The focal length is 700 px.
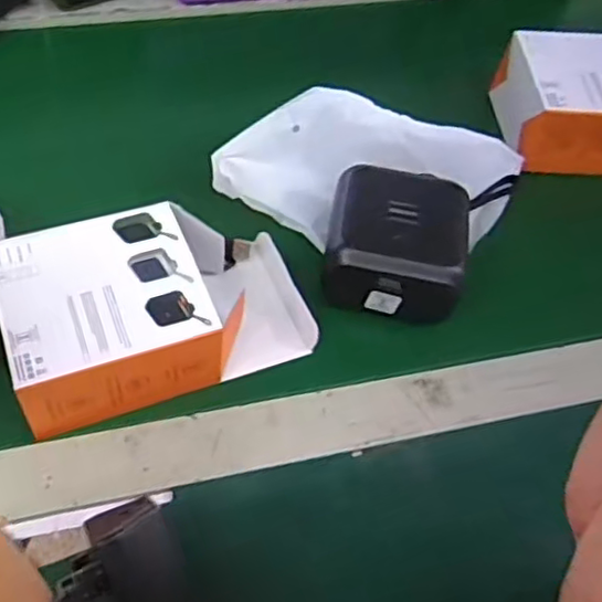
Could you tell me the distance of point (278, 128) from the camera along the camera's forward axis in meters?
0.486

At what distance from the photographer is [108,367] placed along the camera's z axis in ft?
1.193

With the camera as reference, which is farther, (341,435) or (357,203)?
(357,203)

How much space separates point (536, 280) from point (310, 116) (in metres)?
0.261

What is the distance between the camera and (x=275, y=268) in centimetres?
47.4

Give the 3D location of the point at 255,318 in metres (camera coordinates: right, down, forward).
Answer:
(-0.030, 0.011, 0.448)

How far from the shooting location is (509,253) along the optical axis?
622mm

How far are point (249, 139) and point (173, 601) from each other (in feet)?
0.980

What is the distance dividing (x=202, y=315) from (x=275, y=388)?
0.140 metres

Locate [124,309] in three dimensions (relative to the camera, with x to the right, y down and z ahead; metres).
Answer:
(-0.096, 0.005, 0.372)

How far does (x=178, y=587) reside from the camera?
33.8 cm

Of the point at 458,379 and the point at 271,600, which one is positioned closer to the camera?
the point at 271,600

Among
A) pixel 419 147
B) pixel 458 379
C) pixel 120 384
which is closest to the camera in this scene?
pixel 120 384

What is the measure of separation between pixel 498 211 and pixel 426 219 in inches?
3.82

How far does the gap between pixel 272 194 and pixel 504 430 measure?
0.215 metres

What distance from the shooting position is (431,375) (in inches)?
17.18

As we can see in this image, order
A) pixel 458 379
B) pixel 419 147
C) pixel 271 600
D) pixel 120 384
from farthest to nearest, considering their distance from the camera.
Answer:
pixel 419 147, pixel 458 379, pixel 120 384, pixel 271 600

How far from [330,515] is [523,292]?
1.078 ft

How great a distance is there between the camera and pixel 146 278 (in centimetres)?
38.7

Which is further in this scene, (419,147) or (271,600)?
(419,147)

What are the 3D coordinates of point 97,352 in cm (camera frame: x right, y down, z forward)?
(-10.6, 2.7, 35.6)

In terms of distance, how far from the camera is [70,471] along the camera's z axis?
376mm

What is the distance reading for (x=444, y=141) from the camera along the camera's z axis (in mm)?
495
